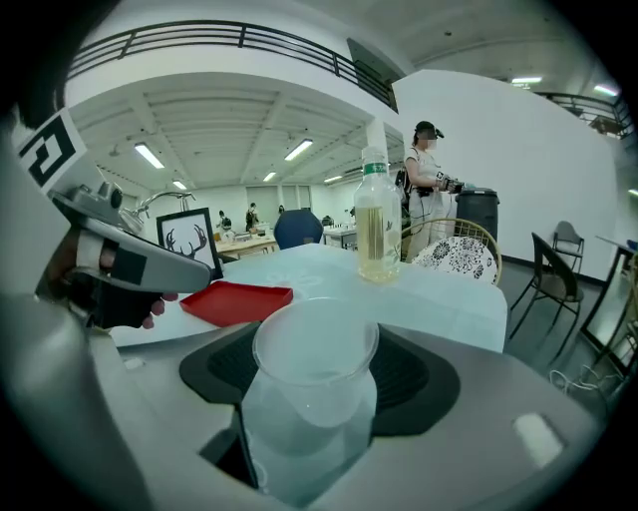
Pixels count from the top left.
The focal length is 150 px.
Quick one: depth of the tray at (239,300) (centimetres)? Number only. 24.2
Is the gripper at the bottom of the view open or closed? Open, around a clear cup
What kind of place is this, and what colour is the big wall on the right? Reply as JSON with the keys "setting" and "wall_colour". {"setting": "large indoor room", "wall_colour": "white"}
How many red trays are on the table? There is one red tray on the table.
